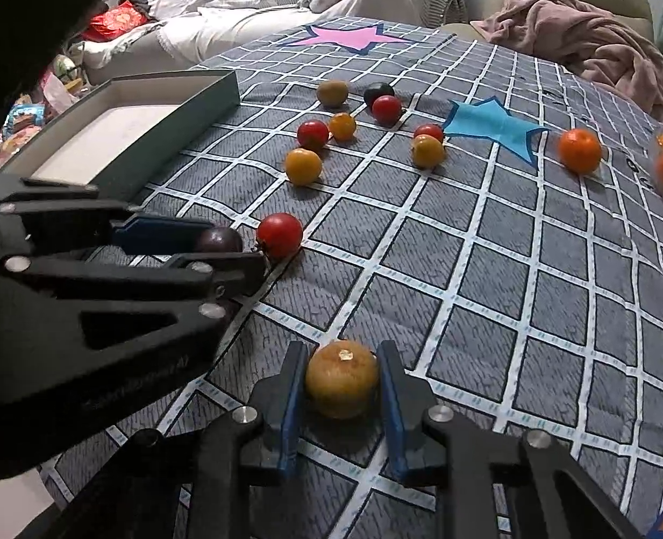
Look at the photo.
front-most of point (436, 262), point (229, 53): point (436, 262)
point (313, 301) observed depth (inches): 5.7
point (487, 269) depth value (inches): 6.0
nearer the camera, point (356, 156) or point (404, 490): point (404, 490)
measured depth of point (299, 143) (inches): 8.5
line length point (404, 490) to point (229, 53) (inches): 20.8
